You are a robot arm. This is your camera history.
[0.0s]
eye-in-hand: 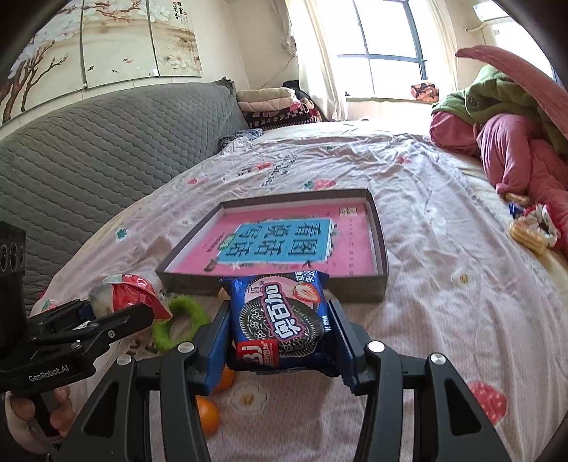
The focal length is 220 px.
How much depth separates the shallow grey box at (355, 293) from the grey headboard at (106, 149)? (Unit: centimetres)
39cm more distance.

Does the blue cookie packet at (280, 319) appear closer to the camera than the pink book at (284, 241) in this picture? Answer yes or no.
Yes

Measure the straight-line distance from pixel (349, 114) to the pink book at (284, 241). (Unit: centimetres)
Somewhere around 272cm.

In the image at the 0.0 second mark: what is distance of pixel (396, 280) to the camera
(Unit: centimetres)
It's roughly 22cm from the lens.

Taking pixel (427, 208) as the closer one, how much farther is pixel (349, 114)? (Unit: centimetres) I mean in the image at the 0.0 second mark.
By about 195cm.

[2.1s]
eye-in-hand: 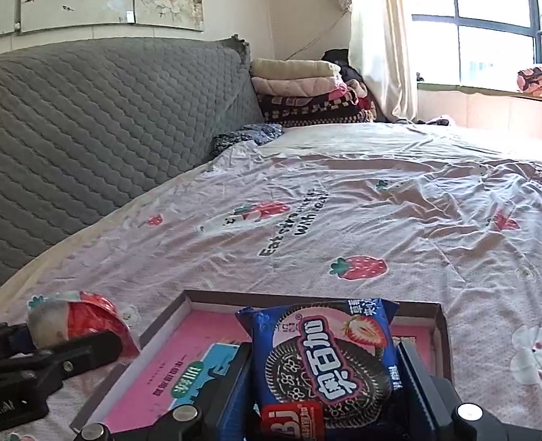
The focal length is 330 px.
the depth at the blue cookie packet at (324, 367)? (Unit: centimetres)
Looks like 9cm.

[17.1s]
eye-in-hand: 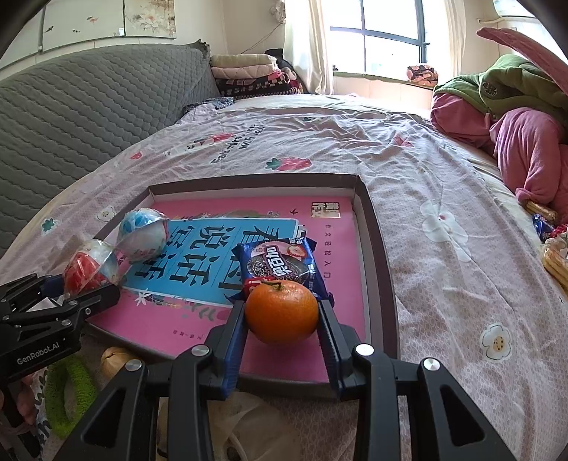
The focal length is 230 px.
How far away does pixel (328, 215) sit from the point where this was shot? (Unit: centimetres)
That's 24cm.

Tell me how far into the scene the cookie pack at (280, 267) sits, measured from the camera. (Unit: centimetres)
It's 15cm away.

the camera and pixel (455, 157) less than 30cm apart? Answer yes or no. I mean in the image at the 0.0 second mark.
No

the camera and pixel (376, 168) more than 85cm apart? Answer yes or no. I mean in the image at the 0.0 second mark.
No

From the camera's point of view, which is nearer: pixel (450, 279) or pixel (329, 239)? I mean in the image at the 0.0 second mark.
The nearer one is pixel (450, 279).

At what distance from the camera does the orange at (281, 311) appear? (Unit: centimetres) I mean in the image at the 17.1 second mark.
The orange at (281, 311) sits about 10cm away.

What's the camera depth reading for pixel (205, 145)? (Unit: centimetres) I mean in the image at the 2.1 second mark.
It's roughly 136cm from the lens.

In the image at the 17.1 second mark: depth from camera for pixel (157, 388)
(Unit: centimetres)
6cm from the camera.

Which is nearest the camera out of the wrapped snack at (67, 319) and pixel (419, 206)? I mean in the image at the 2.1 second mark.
The wrapped snack at (67, 319) is nearer.

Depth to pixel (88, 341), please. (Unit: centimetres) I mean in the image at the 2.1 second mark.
Maybe 15cm.

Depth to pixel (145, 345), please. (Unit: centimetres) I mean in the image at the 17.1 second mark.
It's roughly 13cm from the lens.

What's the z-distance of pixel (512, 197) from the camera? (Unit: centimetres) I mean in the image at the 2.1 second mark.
It's roughly 51cm from the lens.

